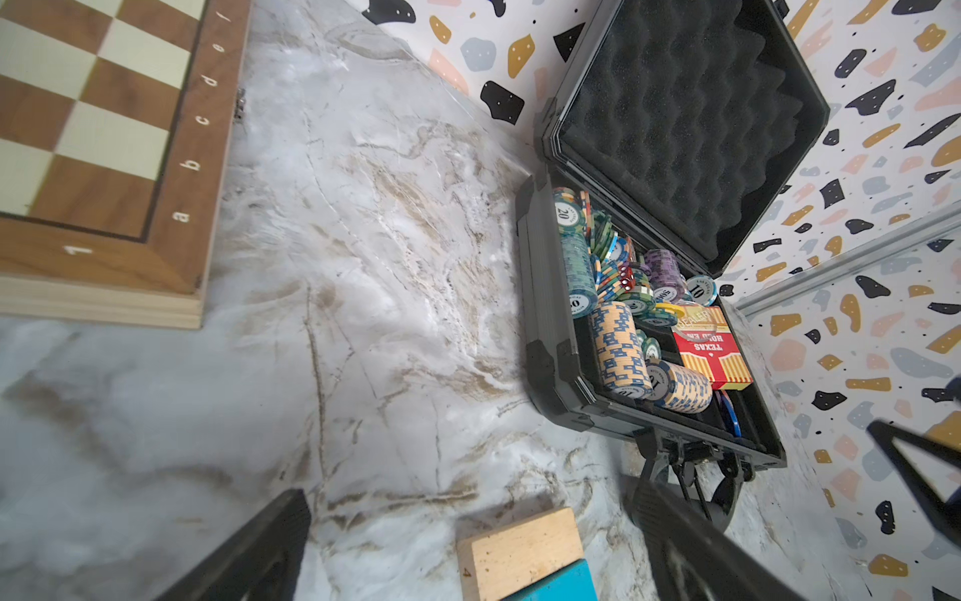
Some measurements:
how much do we shift the wrist sideways to center the fingers on the poker chip at x=682, y=386
I need it in mm. Reply in plain English. Answer: In the left-right direction, the poker chip at x=682, y=386 is displaced from the claw by 174 millimeters to the right.
How far does the hand have to reach forward to get level with the poker chip at x=682, y=386 in mm? Reply in plain English. Answer: In the pointing direction, the distance still to close between the jaws and the poker chip at x=682, y=386 is 163 millimeters.
